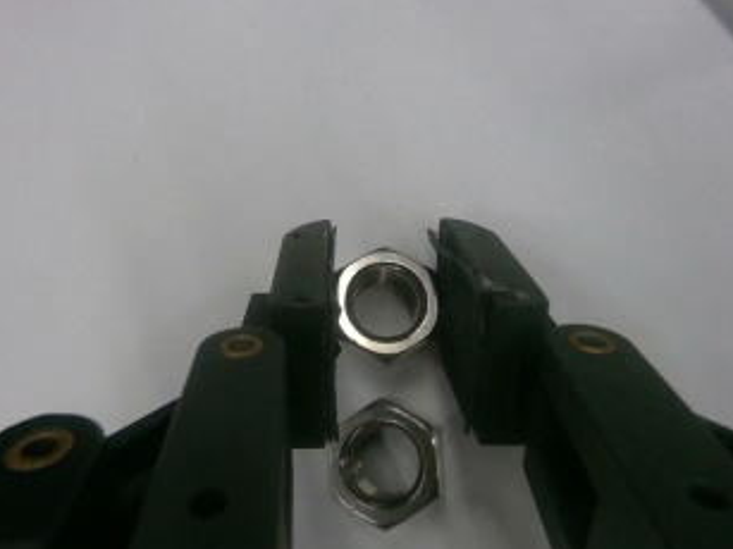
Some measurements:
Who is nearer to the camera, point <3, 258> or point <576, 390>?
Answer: I'd say point <576, 390>.
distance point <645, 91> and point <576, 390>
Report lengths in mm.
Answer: My estimate is 79 millimeters.
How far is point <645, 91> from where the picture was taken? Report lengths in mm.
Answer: The camera is 111 millimeters from point <645, 91>.
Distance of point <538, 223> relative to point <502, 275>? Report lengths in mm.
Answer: Approximately 36 millimeters.
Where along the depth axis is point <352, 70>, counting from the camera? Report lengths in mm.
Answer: Somewhere near 128 millimeters.
